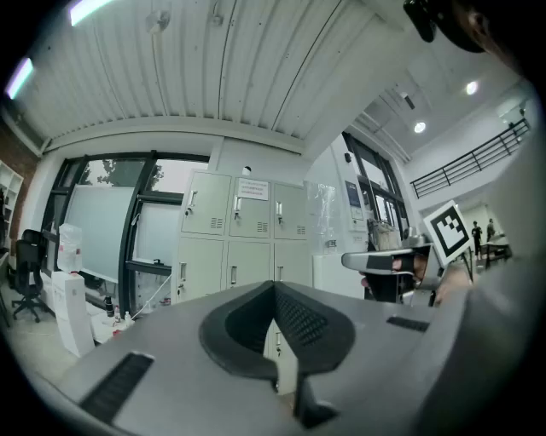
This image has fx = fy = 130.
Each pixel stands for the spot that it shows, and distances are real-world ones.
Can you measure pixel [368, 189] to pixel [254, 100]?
~306.8 cm.
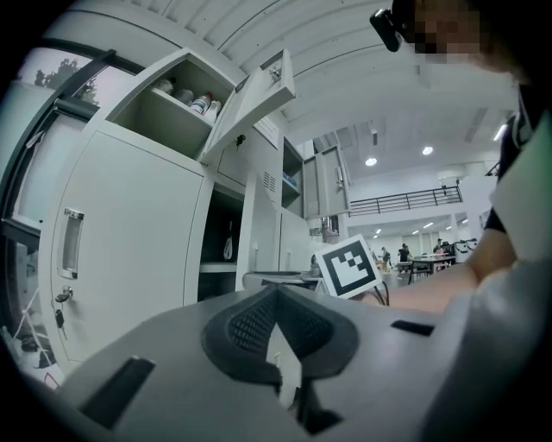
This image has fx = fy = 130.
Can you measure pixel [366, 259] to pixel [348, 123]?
~173.8 cm.
